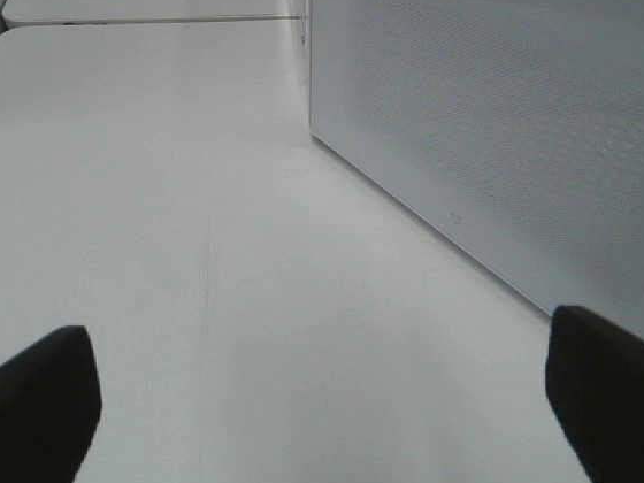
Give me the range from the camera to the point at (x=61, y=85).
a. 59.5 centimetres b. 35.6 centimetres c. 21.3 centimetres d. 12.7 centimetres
a
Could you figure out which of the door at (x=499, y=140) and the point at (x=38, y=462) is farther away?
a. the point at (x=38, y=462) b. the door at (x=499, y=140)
b
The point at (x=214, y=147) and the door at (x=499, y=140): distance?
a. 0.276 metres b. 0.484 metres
a
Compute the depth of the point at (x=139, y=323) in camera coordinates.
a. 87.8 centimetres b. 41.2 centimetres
b
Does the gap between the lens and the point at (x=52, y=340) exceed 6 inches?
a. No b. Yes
a
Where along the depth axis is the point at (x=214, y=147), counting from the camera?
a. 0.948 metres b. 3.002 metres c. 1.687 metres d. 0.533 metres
d
